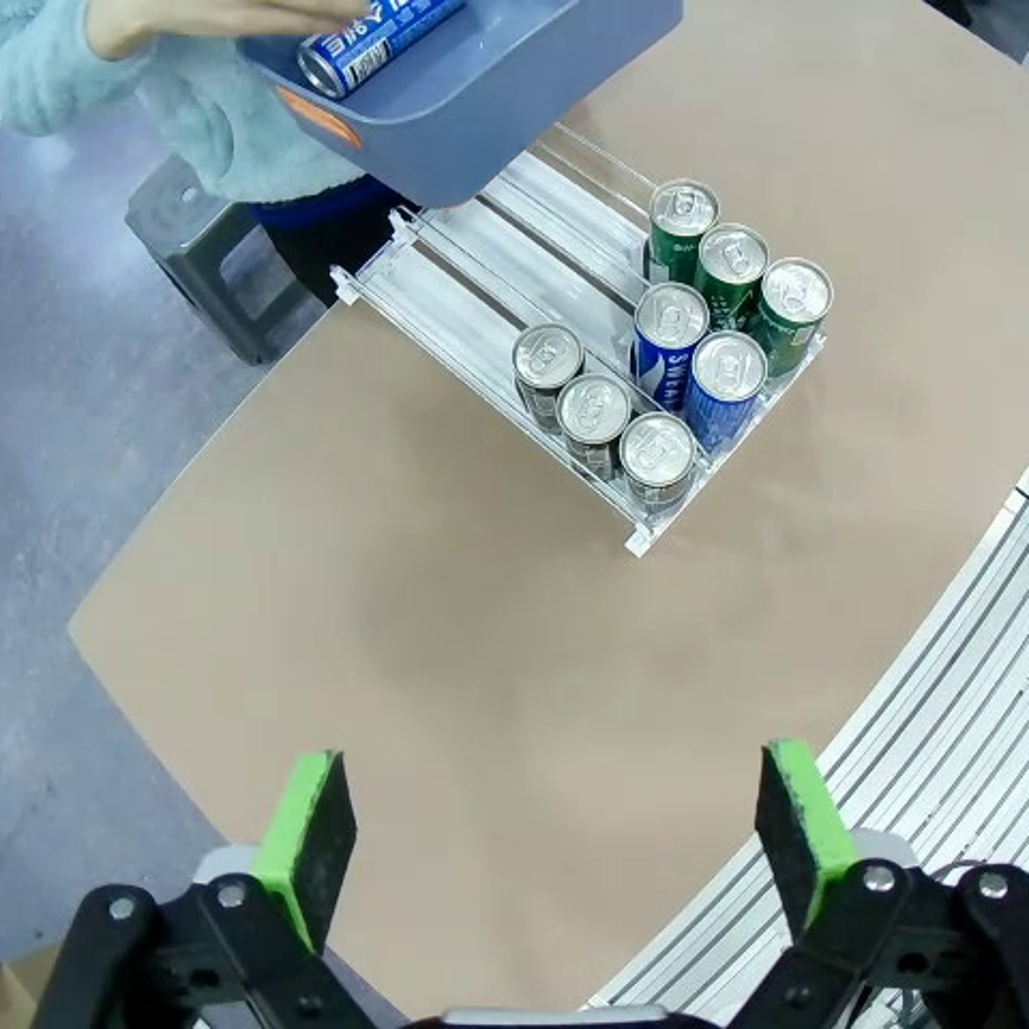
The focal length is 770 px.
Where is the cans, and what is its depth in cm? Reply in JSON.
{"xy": [669, 354], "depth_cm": 52.3}
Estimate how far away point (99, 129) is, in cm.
190.0
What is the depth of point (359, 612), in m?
0.642
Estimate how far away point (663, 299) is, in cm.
52.0
